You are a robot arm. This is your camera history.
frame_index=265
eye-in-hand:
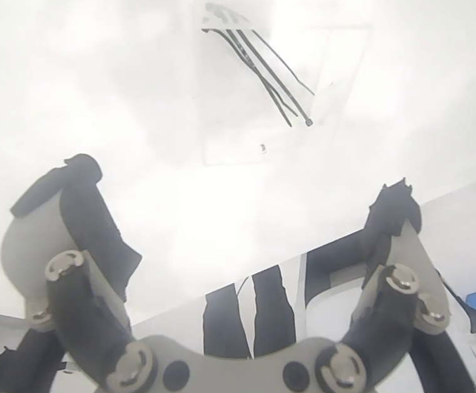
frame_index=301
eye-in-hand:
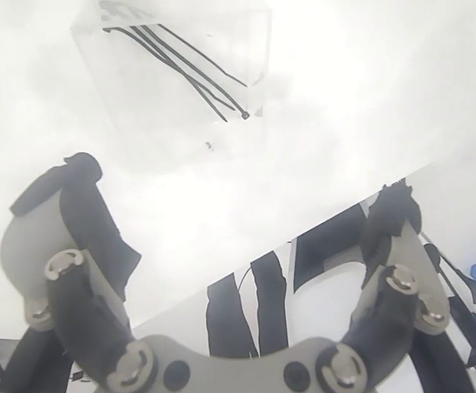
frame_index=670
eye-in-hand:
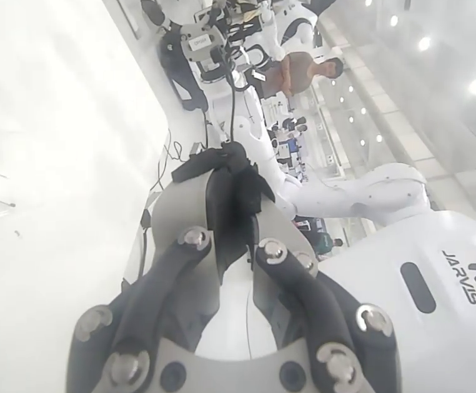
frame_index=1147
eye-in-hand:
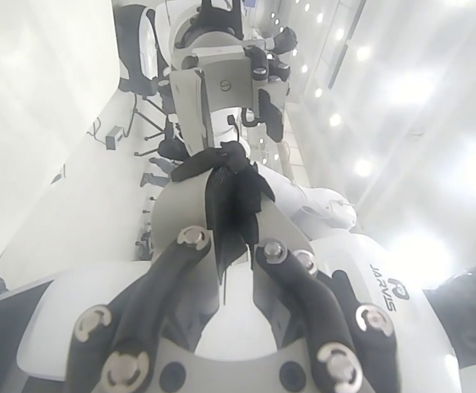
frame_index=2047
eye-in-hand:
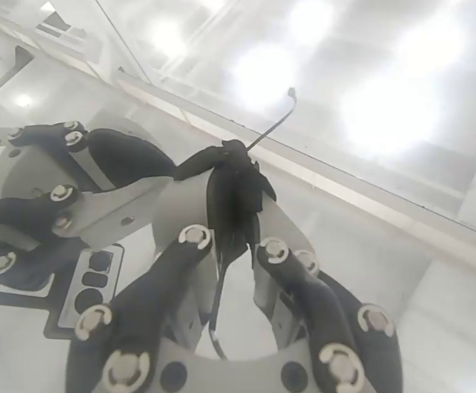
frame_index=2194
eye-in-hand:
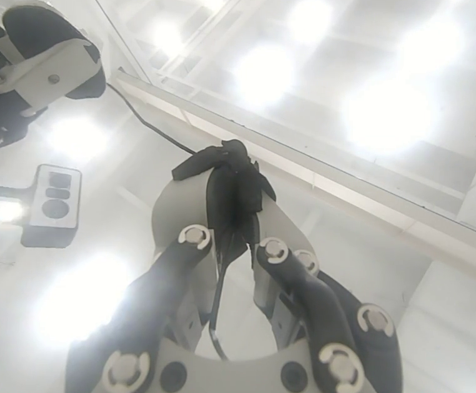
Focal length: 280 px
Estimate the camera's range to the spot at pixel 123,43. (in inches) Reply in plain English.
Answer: The z-distance from the camera to the spot at pixel 123,43 is 216.8 inches.
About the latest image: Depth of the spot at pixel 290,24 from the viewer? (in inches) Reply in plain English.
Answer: The depth of the spot at pixel 290,24 is 194.1 inches.
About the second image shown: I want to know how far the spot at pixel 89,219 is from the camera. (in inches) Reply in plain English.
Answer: The spot at pixel 89,219 has a depth from the camera of 3.8 inches.
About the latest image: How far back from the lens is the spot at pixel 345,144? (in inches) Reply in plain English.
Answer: The distance from the camera to the spot at pixel 345,144 is 183.1 inches.
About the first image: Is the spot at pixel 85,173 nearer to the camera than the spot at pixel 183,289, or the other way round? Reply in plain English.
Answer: Between the spot at pixel 85,173 and the spot at pixel 183,289, the nearer to the camera turns out to be the spot at pixel 85,173.
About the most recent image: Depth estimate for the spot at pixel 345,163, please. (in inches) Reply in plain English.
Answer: The distance between the lens and the spot at pixel 345,163 is 184.0 inches.
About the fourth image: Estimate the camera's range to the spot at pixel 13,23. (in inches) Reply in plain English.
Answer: In camera coordinates, the spot at pixel 13,23 has a depth of 13.1 inches.
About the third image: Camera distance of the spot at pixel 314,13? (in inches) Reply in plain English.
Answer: Seen from the camera, the spot at pixel 314,13 lies at a depth of 85.3 inches.
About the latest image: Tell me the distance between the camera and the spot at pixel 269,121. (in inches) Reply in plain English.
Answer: The spot at pixel 269,121 sits 197.3 inches from the camera.
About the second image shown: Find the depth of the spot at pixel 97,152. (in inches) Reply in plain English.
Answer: Judging by eye, the spot at pixel 97,152 is 8.7 inches from the camera.
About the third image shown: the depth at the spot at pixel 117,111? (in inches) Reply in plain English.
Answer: The scene depth at the spot at pixel 117,111 is 23.0 inches.
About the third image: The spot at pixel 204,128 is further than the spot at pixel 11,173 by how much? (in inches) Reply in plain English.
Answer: The distance from the camera to the spot at pixel 204,128 exceeds that to the spot at pixel 11,173 by 108.0 inches.
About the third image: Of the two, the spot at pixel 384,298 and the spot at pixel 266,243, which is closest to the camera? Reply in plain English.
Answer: The spot at pixel 384,298 and the spot at pixel 266,243 differ in depth, and the closer of them is the spot at pixel 266,243.
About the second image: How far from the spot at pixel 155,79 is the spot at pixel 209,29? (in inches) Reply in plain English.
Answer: Going straight from the spot at pixel 209,29 to the spot at pixel 155,79 covers 1.9 inches.
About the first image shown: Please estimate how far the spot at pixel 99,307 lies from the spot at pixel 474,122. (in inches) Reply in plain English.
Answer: The direct distance between the spot at pixel 99,307 and the spot at pixel 474,122 works out to 12.8 inches.
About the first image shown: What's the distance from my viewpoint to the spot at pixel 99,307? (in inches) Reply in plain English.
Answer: The range from the camera to the spot at pixel 99,307 is 3.0 inches.
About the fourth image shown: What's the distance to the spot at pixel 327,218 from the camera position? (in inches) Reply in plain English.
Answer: From the lens, the spot at pixel 327,218 is about 24.1 inches away.
